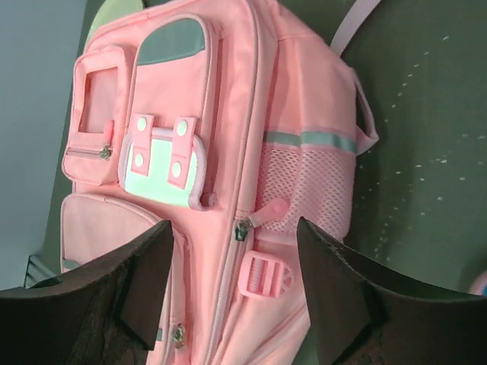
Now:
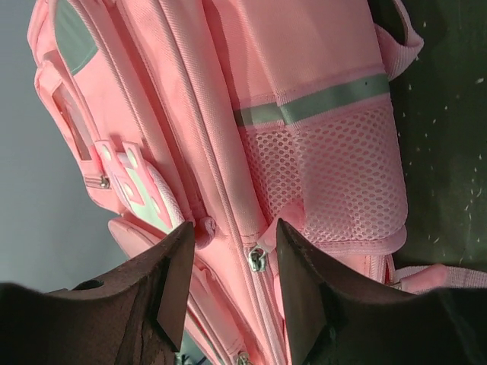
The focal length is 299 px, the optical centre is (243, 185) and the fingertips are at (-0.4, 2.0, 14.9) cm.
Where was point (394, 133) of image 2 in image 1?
[352, 179]
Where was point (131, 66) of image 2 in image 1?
[215, 75]
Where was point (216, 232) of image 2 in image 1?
[214, 205]
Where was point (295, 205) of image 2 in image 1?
[283, 201]
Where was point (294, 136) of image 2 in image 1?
[304, 151]
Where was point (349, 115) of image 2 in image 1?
[337, 152]
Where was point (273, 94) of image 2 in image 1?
[299, 126]
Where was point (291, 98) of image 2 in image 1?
[310, 130]
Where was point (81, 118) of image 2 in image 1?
[112, 97]
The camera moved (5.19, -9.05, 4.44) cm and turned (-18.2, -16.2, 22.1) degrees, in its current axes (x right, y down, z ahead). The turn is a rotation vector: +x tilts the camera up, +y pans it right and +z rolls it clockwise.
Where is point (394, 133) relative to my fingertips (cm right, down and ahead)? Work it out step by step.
Same point in image 1: (352, 179)
Lens distortion: small
Corrected for the turn = (352, 179) rotated by (18.2, 16.2, -22.1) degrees = (442, 0)
Shift in y = 0 - 133 = -133 px
Pixels from centre = 0 - 185 = -185 px
Depth = (focal length * move down - pixels from centre * move ahead) / shift = (299 * (-9.05) - (-185) * 4.44) / (-133) = (-2705.95 - (-821.4)) / (-133) = -1884.55 / (-133) = 14.2 cm
Right of the camera = (x - centre x) * depth / focal length = (394 - 243) * 14.2 / 299 = 7.2 cm
Down from the camera = (y - centre y) * depth / focal length = (133 - 185) * 14.2 / 299 = -2.5 cm
Offset = (right, down, depth) - fingertips = (7.2, -2.5, 14.2) - (-0.4, 2.0, 14.9) = (7.6, -4.5, -0.7) cm
Would the fingertips close on that exact spot? no
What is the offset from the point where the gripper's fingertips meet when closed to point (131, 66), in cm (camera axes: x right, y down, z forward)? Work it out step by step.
Same point in image 1: (215, 75)
Lens distortion: small
Corrected for the turn = (215, 75) rotated by (18.2, 16.2, -22.1) degrees = (234, -42)
Shift in y = -42 - 66 = -108 px
Pixels from centre = -42 - 185 = -227 px
Depth = (focal length * move down - pixels from centre * move ahead) / shift = (299 * (-9.05) - (-227) * 4.44) / (-108) = (-2705.95 - (-1007.88)) / (-108) = -1698.07 / (-108) = 15.7 cm
Right of the camera = (x - centre x) * depth / focal length = (131 - 243) * 15.7 / 299 = -5.9 cm
Down from the camera = (y - centre y) * depth / focal length = (66 - 185) * 15.7 / 299 = -6.2 cm
Offset = (right, down, depth) - fingertips = (-5.9, -6.2, 15.7) - (-0.4, 2.0, 14.9) = (-5.5, -8.2, 0.8) cm
Would the fingertips close on that exact spot? no
